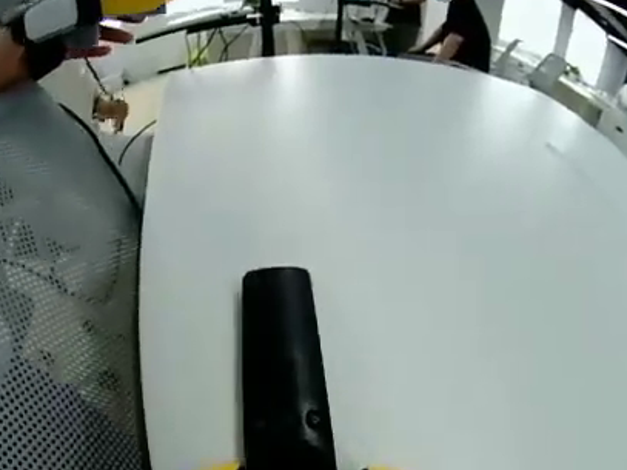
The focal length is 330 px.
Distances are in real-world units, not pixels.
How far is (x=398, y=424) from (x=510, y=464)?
0.069 m

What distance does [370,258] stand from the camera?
0.674 ft

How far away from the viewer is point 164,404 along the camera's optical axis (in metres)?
0.129

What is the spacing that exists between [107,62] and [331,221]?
12.590 feet

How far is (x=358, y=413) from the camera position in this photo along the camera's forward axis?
13.3 centimetres

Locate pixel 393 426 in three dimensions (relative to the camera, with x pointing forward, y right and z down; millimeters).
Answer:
(129, 39, 87)

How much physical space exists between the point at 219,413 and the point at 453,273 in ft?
0.542

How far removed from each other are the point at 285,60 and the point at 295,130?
36.6 centimetres

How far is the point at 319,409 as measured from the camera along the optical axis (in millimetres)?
110

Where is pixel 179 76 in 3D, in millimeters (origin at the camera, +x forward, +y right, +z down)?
(557, -253, -331)

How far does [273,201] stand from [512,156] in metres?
0.312

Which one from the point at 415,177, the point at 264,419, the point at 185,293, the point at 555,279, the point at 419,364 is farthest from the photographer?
the point at 415,177

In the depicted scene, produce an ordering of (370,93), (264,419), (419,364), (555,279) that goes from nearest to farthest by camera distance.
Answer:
1. (264,419)
2. (419,364)
3. (555,279)
4. (370,93)

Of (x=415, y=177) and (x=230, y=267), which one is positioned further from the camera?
(x=415, y=177)

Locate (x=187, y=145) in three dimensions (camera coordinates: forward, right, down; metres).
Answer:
(0.314, -0.128, -0.098)

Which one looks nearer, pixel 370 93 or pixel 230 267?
pixel 230 267

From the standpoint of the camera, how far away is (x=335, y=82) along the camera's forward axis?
48.5 cm

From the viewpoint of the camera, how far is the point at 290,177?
0.268m

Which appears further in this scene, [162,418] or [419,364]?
[419,364]

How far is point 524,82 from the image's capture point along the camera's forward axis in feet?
6.493

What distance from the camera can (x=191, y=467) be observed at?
0.108 m

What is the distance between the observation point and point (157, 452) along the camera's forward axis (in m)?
0.111

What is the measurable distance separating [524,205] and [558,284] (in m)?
0.098
